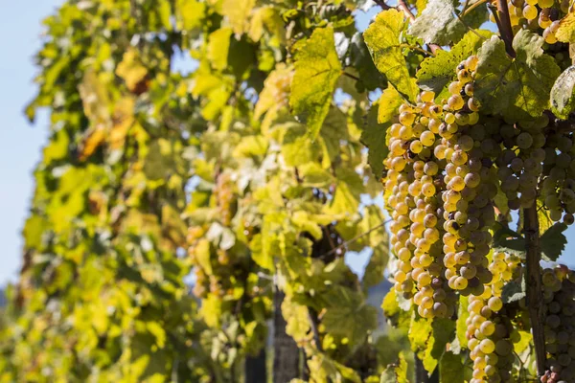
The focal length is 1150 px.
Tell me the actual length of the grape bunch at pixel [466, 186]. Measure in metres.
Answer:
0.204
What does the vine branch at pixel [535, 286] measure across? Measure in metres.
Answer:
0.012
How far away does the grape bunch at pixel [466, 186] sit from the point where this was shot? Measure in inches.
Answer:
39.1
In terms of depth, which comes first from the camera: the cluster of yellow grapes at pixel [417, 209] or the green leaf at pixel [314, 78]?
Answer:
cluster of yellow grapes
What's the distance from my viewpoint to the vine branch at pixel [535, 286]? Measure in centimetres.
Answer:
105.3
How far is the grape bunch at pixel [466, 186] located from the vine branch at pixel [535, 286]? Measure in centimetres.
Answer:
13.2
